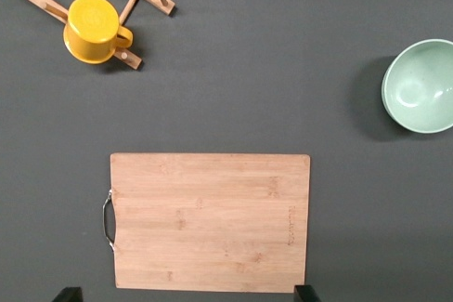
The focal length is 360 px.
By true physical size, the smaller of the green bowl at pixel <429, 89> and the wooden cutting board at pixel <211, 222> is the green bowl.
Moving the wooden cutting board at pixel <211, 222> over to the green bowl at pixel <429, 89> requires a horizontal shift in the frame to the right.
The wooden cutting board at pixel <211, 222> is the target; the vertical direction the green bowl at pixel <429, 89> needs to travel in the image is down.
